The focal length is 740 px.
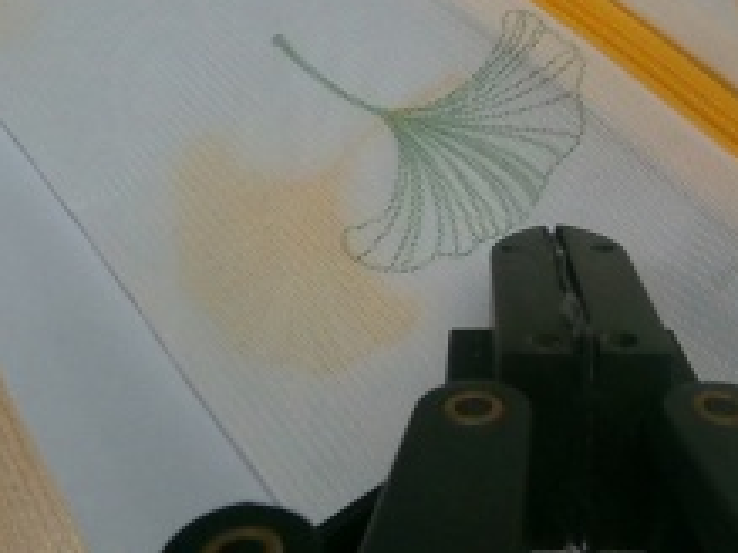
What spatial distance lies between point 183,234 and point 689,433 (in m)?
0.098

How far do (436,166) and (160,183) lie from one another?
5.2 cm

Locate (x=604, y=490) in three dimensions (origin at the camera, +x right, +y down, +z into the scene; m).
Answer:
(0.024, 0.022, 0.074)

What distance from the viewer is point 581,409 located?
0.074 m

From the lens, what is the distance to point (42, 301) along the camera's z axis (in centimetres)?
14.1

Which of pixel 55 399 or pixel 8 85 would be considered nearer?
pixel 55 399

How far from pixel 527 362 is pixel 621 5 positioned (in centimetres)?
8.1

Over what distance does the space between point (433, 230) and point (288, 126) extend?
1.42 inches

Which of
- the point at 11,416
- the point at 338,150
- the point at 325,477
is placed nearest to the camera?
the point at 325,477

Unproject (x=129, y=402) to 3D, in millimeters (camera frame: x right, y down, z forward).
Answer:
(-38, 20, 128)

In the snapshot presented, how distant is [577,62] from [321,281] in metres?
0.058

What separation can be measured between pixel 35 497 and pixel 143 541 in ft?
0.130

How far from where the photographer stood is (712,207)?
0.107m

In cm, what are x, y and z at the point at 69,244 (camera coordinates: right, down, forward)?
(-5.4, -0.6, 14.4)

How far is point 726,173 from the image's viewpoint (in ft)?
0.352

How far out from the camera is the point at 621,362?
7.2cm

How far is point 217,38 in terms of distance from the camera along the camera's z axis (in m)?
0.150

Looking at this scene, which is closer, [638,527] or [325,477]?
[638,527]

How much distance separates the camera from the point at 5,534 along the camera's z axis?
0.481 ft

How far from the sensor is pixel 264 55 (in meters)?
0.145

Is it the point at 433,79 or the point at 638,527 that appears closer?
the point at 638,527

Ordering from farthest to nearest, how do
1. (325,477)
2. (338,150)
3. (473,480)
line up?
(338,150) > (325,477) > (473,480)

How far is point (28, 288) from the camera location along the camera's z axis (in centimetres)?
14.3
